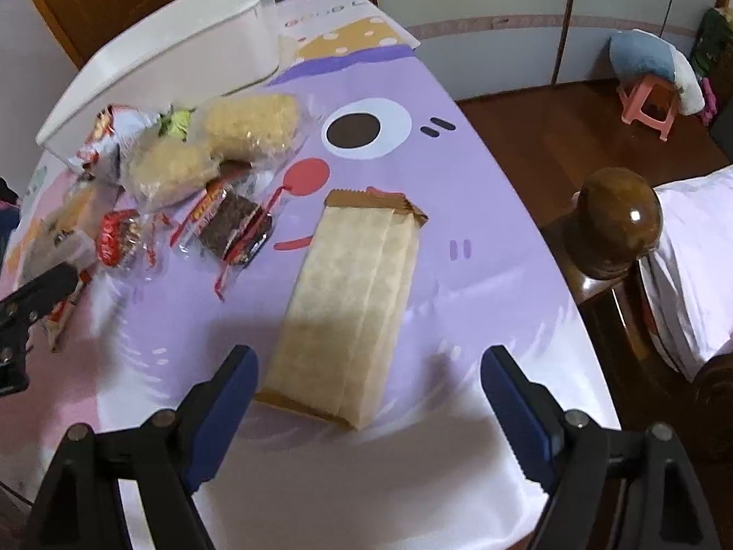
(1) width of the long tan paper-wrapped pack at <333, 356>, in centimeters?
Solution: 5.7 centimeters
(2) Between the long tan paper-wrapped pack at <333, 356> and the white bin at <211, 43>, which is nearer the lens?
Solution: The long tan paper-wrapped pack
